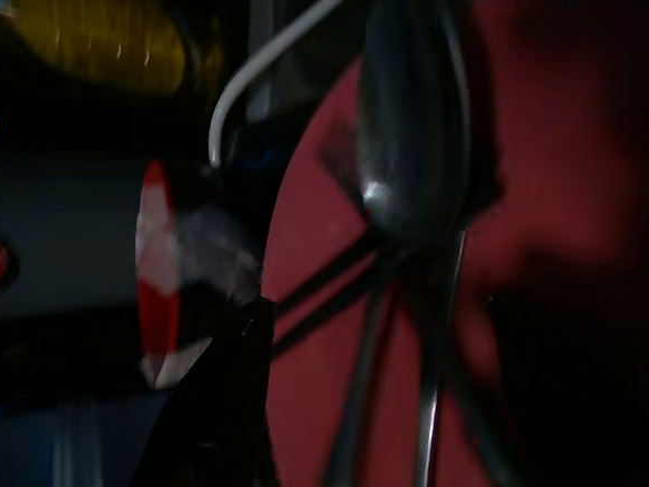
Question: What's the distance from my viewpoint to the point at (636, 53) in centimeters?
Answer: around 8.6cm

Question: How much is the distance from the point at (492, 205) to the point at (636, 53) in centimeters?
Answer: around 4.1cm

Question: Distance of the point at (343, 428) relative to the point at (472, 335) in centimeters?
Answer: around 6.3cm

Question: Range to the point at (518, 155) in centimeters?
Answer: around 10.3cm

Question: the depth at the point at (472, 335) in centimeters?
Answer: around 11.5cm

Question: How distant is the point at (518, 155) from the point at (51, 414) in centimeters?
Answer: around 38.4cm

